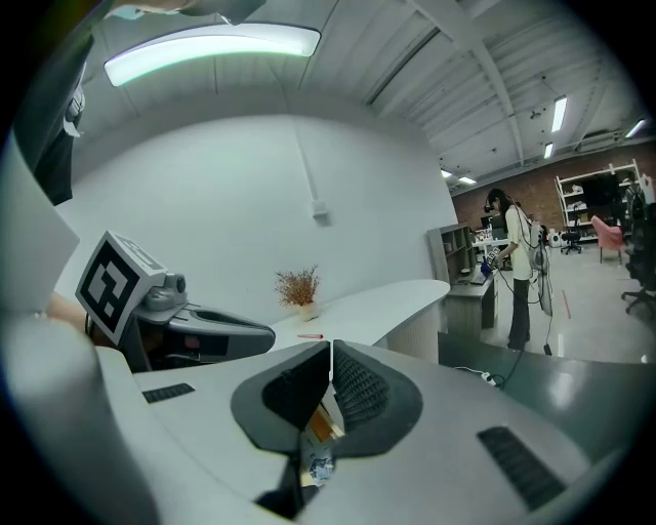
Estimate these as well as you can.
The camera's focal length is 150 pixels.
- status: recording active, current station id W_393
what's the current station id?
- the current station id is W_393.
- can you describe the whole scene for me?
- dark gripper jaws sit at the bottom center in front of a white table with a small reddish-brown dried plant on it. on the left there's a cube with a black and white marker next to a grey device. to the right, a person in a light top and dark pants stands by some grey furniture, with chairs and shelves against a brick wall further back.
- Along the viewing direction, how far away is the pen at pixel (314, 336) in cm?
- 54.7 centimetres
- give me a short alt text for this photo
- wide-angle gripper view of a white table and an open workshop area.
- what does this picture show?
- a fisheye view from a gripper of a white-walled workspace with a curved white table, a dried plant, and a person standing off to the right.
